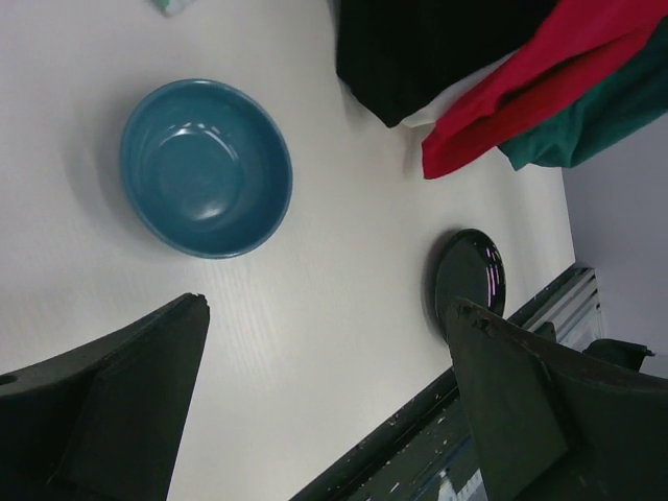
- quick q: the black plate located at (470, 277) under 240 mm from the cam? True or false?
- False.
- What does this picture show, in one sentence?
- A gripper is held over a pale tabletop with a blue bowl, a small black dish and some black, white, red and green cloth.
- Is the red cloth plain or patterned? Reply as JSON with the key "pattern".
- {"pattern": "plain"}
- What distance separates the blue bowl located at (206, 167) from the camera? Tell me briefly.
- It's about 300 mm away.
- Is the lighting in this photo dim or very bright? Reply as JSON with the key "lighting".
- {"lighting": "dim"}
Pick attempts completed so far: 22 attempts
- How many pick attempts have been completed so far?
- So far, 22 pick attempts have been completed.
- depth from camera for the spot at (436, 279)
Tell me briefly.
- Close to 457 mm.
